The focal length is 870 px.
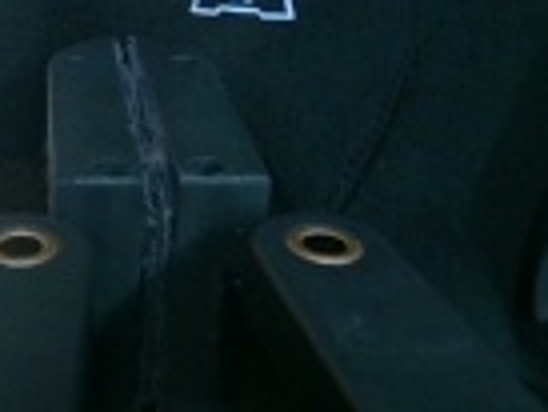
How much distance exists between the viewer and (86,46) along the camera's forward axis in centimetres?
10.4

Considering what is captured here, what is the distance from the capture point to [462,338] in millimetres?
70

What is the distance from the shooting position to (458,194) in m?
0.117

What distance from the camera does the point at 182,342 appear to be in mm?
86

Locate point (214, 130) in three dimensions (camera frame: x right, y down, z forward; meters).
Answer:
(-0.006, -0.008, 0.090)

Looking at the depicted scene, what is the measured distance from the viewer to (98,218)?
0.266 feet

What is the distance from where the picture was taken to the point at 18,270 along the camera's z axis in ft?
0.232

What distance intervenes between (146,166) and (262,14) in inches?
1.65

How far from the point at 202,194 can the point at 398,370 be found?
25mm

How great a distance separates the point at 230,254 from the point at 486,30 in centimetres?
6.7

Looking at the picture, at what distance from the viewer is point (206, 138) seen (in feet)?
0.288

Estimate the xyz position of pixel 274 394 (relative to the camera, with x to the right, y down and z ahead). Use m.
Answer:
(0.000, 0.016, 0.076)

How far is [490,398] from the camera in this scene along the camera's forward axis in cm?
6.4

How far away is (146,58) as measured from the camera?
0.102 m

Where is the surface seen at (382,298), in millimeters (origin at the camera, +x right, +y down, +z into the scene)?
(8, 7, 73)
